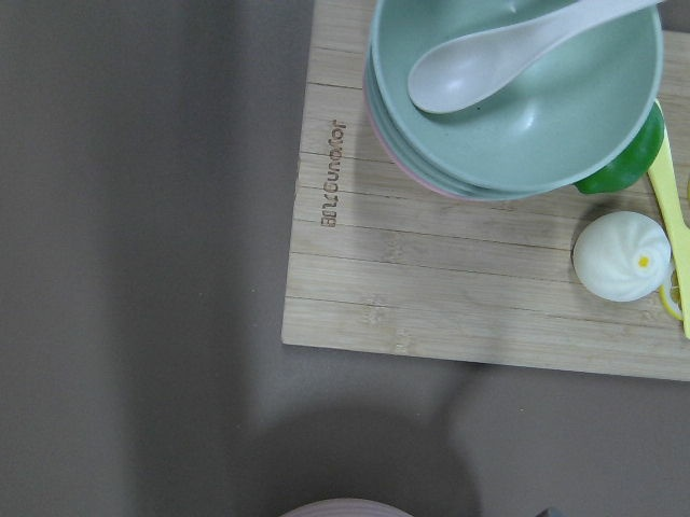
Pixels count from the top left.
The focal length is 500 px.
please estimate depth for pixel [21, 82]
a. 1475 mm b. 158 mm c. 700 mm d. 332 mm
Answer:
d.
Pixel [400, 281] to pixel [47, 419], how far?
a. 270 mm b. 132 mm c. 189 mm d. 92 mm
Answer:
a.
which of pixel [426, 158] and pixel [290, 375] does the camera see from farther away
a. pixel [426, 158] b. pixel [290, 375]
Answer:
b.
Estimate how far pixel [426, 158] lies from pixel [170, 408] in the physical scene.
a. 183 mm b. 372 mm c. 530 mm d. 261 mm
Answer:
d.
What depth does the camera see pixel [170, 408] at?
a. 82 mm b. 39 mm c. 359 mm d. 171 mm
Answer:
c.
